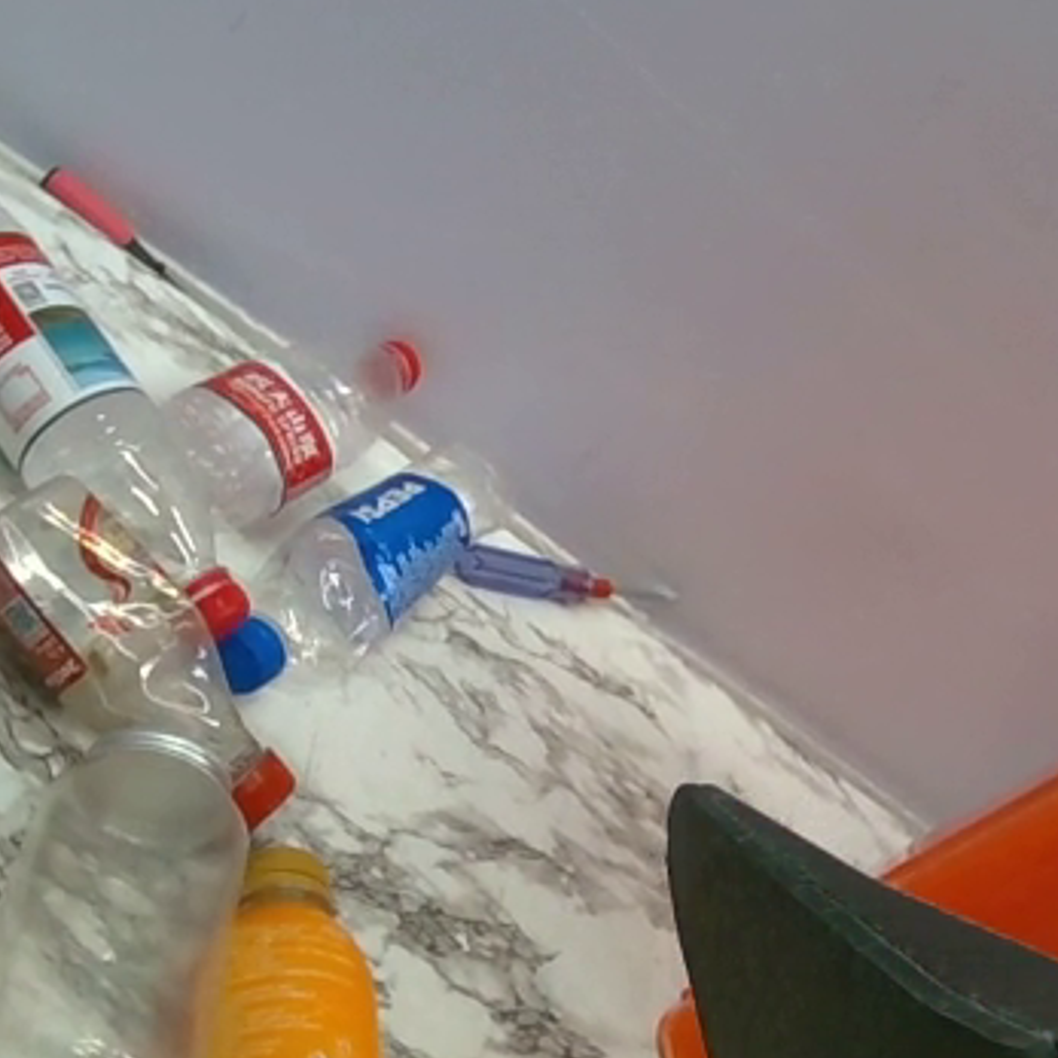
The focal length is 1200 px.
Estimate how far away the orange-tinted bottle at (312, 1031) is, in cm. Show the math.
Real size ≈ 5.2 cm
Edges: (218, 1010), (379, 1046)
Size in pixels = √((379 − 218)² + (1046 − 1010)²) = 165 px
Distance from the camera = focal length × real size / size in pixels = 1200 × 5.2 / 165 = 37.8 cm
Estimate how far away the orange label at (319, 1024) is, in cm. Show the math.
Real size ≈ 5.2 cm
Edges: (216, 1031), (377, 1021)
Size in pixels = √((377 − 216)² + (1031 − 1021)²) = 161 px
Distance from the camera = focal length × real size / size in pixels = 1200 × 5.2 / 161 = 38.8 cm
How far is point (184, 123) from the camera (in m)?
0.647
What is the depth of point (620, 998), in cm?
56.0
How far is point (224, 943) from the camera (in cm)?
40.2
